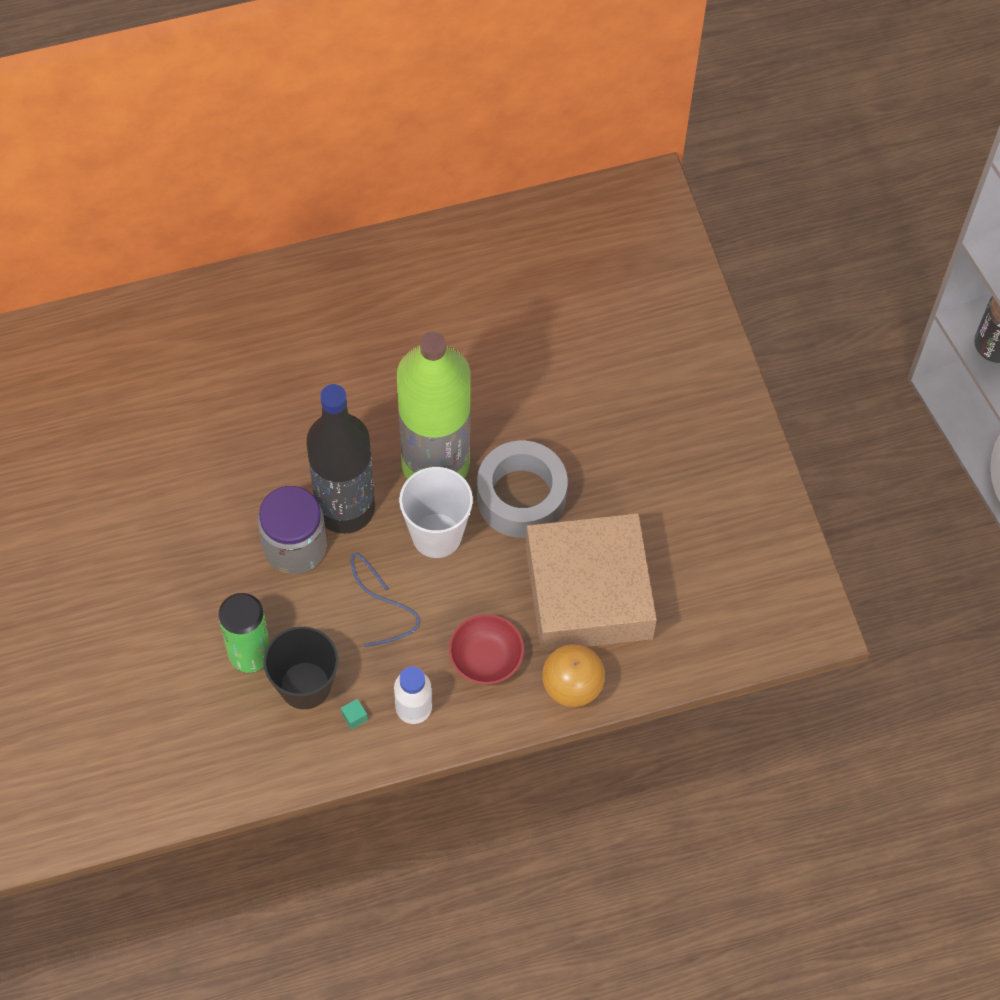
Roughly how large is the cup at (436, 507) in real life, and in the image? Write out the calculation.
Actual size ≈ 11.6 cm
Edges: (436, 467), (436, 557)
Size in pixels = 557 - 467 = 90 px
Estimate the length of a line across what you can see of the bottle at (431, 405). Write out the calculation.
Actual size ≈ 8.5 cm
Edges: (398, 405), (469, 405)
Size in pixels = 469 - 398 = 71 px
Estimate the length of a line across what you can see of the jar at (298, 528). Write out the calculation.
Actual size ≈ 7.9 cm
Edges: (260, 534), (324, 525)
Size in pixels = sqrt((324 - 260)^2 + (534 - 525)^2) = 65 px
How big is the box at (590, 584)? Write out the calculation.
Actual size ≈ 15.6 cm
Edges: (583, 519), (598, 644)
Size in pixels = sqrt((598 - 583)^2 + (644 - 519)^2) = 126 px
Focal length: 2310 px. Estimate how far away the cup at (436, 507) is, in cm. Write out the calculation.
Depth = focal length * actual size / size in pixels = 2310 * 11.6 / 90 = 297.7 cm
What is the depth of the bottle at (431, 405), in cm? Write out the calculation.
Depth = focal length * actual size / size in pixels = 2310 * 8.5 / 71 = 276.5 cm
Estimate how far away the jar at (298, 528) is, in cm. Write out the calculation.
Depth = focal length * actual size / size in pixels = 2310 * 7.9 / 65 = 280.8 cm
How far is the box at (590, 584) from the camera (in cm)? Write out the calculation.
Depth = focal length * actual size / size in pixels = 2310 * 15.6 / 126 = 286.0 cm
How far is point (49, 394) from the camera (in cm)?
299.5
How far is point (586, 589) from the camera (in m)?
2.819
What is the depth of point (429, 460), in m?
2.861
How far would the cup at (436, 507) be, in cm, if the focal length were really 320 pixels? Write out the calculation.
Depth = focal length * actual size / size in pixels = 320 * 11.6 / 90 = 41.2 cm
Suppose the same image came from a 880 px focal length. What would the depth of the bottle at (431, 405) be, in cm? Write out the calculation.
Depth = focal length * actual size / size in pixels = 880 * 8.5 / 71 = 105.4 cm
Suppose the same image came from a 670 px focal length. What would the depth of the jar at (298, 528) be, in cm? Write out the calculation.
Depth = focal length * actual size / size in pixels = 670 * 7.9 / 65 = 81.4 cm
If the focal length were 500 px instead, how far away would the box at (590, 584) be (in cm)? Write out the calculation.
Depth = focal length * actual size / size in pixels = 500 * 15.6 / 126 = 61.9 cm
